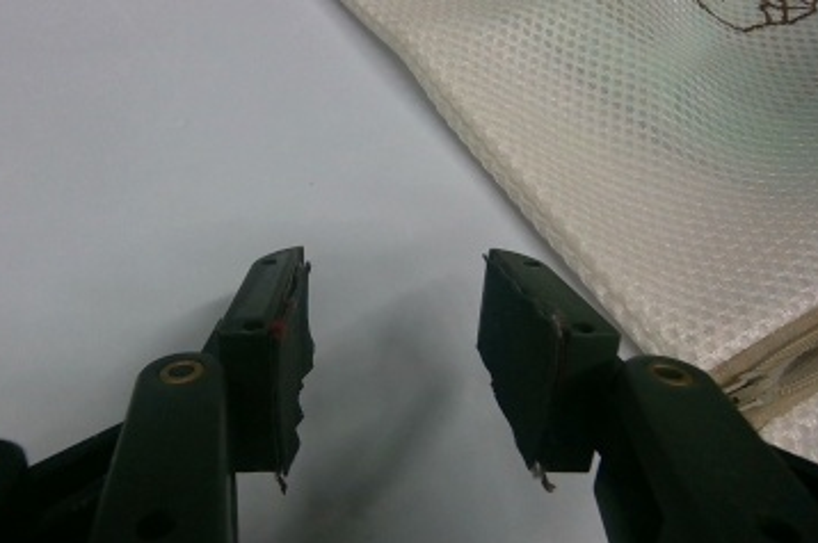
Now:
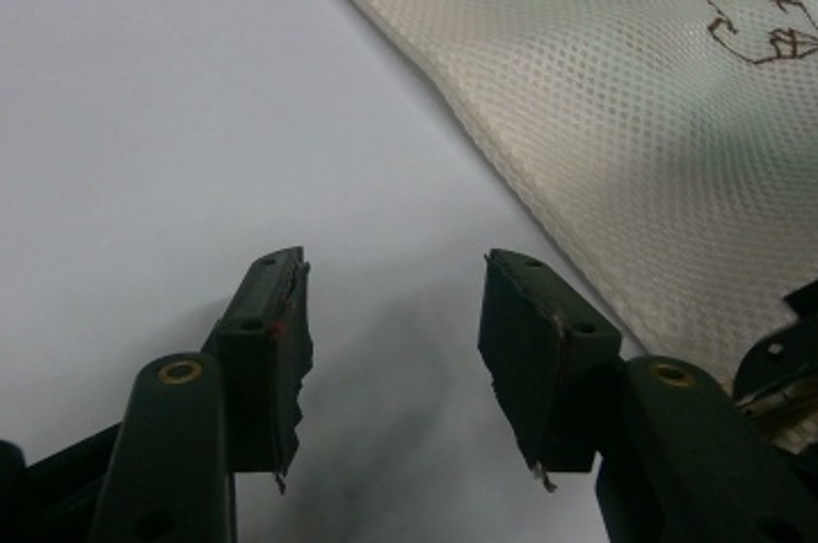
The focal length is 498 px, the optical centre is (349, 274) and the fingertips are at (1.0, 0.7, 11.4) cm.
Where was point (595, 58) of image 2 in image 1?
[573, 31]
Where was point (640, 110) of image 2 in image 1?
[622, 84]
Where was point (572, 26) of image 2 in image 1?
out of view
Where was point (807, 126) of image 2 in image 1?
[799, 95]
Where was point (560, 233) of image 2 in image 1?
[537, 216]
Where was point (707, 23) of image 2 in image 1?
out of view
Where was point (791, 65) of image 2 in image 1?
[782, 31]
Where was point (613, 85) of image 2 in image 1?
[593, 59]
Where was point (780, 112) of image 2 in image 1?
[770, 82]
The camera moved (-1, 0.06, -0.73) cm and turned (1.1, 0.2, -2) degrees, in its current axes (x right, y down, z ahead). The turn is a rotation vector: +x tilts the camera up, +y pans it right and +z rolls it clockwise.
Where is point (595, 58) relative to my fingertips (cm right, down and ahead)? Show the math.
In image 1: (573, 31)
Lens distortion: small
Without the rotation = (573, 31) rotated by (-1.1, -0.2, 2) degrees = (577, 51)
Parallax in x = 577 − 595 = -18 px
Pixels from centre = 577 − 349 = 228 px
Depth = (focal length × move right − pixels from centre × move ahead) ÷ parallax = (498 × (-1) − 228 × (-0.73)) ÷ (-18) = (-498 − (-166.44)) ÷ (-18) = -331.56 ÷ (-18) = 18.4 cm
Right of the camera ≈ 9.2 cm
Down from the camera ≈ -8.1 cm
From the fingertips = (right, down, depth) − fingertips = (9.2, -8.1, 18.4) − (1.0, 0.7, 11.4) = (8.2, -8.8, 7.0) cm
If I closed now, would that point be between the fingertips? no
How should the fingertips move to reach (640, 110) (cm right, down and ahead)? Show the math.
In image 1: (622, 84)
Lens distortion: small
Without the rotation = (622, 84) rotated by (-1.1, -0.2, 2) degrees = (624, 105)
Parallax in x = 624 − 640 = -16 px
Pixels from centre = 624 − 349 = 275 px
Depth = (focal length × move right − pixels from centre × move ahead) ÷ parallax = (498 × (-1) − 275 × (-0.73)) ÷ (-16) = (-498 − (-200.75)) ÷ (-16) = -297.25 ÷ (-16) = 18.6 cm
Right of the camera ≈ 11.0 cm
Down from the camera ≈ -6.2 cm
From the fingertips = (right, down, depth) − fingertips = (11.0, -6.2, 18.6) − (1.0, 0.7, 11.4) = (10.0, -6.9, 7.2) cm
If I closed now, would that point be between the fingertips? no
